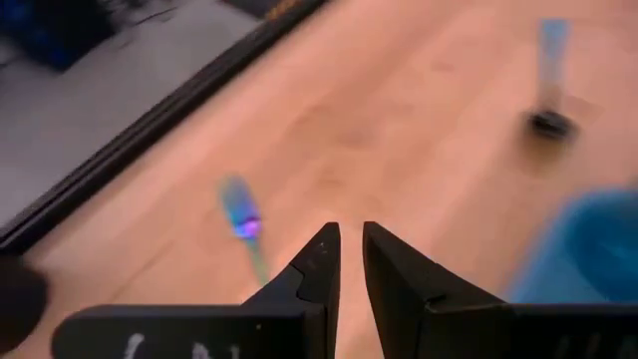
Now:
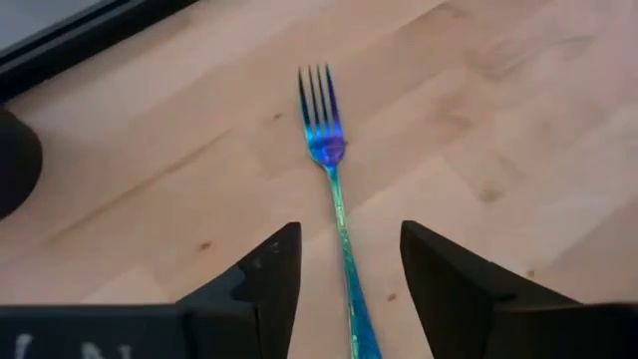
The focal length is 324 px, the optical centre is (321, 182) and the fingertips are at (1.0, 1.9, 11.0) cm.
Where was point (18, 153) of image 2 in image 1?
[27, 290]
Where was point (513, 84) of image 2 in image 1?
[368, 146]
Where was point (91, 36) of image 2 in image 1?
[73, 197]
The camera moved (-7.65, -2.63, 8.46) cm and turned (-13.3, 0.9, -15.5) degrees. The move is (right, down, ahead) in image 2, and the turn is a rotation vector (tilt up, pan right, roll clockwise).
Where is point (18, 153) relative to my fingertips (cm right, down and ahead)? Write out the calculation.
Match in image 1: (27, 290)
Lens distortion: small
Without the rotation = (27, 290) rotated by (13.3, -0.9, 15.5) degrees = (16, 132)
Shift in y = 132 − 153 = -21 px
Pixels from centre = 132 − 182 = -50 px
Depth = (focal length × move down − pixels from centre × move ahead) ÷ shift = (324 × (-2.63) − (-50) × 8.46) ÷ (-21) = (-852.12 − (-423)) ÷ (-21) = -429.12 ÷ (-21) = 20.4 cm
Right of the camera ≈ -19.3 cm
Down from the camera ≈ -1.9 cm
Offset = (right, down, depth) − fingertips = (-19.3, -1.9, 20.4) − (1.0, 1.9, 11.0) = (-20.3, -3.8, 9.4) cm
Would closing now pinch that exact spot? no
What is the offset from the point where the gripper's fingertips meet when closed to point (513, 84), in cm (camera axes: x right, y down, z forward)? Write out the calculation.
Match in image 1: (368, 146)
Lens distortion: small
Without the rotation = (368, 146) rotated by (13.3, -0.9, 15.5) degrees = (384, 82)
Shift in x = 384 − 513 = -129 px
Pixels from centre = 384 − 321 = 63 px
Depth = (focal length × move right − pixels from centre × move ahead) ÷ shift = (324 × (-7.65) − 63 × 8.46) ÷ (-129) = (-2478.6 − 532.98) ÷ (-129) = -3011.58 ÷ (-129) = 23.3 cm
Right of the camera ≈ 14.0 cm
Down from the camera ≈ -7.2 cm
Offset = (right, down, depth) − fingertips = (14.0, -7.2, 23.3) − (1.0, 1.9, 11.0) = (13.0, -9.1, 12.3) cm
Would closing now pinch that exact spot? no
